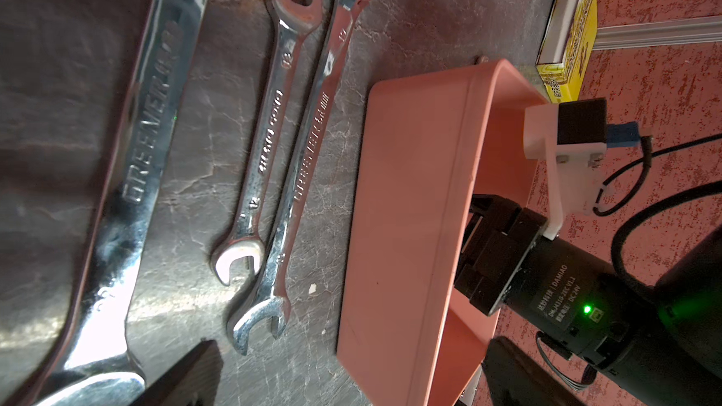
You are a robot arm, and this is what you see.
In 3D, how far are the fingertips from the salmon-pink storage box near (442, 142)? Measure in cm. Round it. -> Close to 10 centimeters.
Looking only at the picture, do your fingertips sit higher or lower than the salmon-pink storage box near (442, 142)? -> In the picture, the fingertips appear lower than the salmon-pink storage box near (442, 142).
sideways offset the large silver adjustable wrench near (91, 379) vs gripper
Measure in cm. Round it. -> Estimate: 11 centimeters left.
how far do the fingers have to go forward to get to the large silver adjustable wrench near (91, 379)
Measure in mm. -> Looks like 6 millimeters.
